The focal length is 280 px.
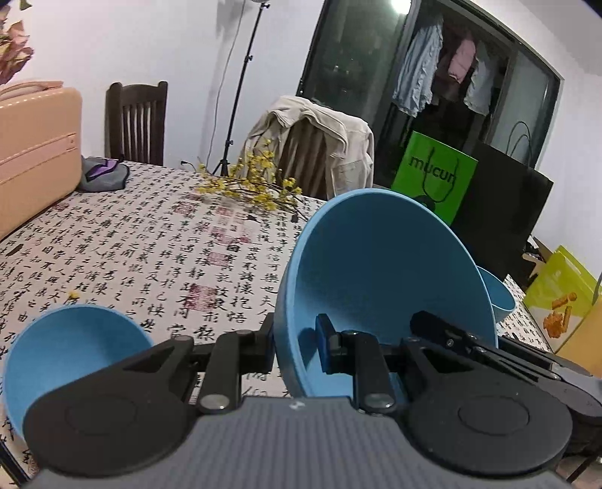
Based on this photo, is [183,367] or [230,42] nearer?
[183,367]

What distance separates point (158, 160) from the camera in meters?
1.142

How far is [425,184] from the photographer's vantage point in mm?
643

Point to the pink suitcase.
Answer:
(33, 149)

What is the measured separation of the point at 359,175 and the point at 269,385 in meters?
1.204

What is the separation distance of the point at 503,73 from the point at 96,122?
346.6cm

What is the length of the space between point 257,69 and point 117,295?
175.2 cm

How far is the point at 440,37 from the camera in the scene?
1.911 m

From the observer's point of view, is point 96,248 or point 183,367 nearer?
point 183,367

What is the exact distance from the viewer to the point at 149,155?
1078mm

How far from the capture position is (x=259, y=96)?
1.676 meters

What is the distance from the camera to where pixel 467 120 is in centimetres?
282.9

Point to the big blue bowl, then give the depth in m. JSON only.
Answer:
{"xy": [379, 271], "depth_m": 0.190}

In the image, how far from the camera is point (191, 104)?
1.458m

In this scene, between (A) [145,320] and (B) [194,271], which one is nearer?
(A) [145,320]

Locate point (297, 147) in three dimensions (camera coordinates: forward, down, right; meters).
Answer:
(1.327, -0.510, -0.008)

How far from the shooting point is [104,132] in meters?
0.735

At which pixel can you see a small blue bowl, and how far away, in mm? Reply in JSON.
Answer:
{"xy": [71, 347], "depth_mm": 190}

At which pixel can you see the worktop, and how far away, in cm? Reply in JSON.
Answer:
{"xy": [149, 240], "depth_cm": 43.5}

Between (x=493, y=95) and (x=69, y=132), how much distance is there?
3.518 meters

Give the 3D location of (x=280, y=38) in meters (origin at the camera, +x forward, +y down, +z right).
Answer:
(1.483, -1.408, -0.121)
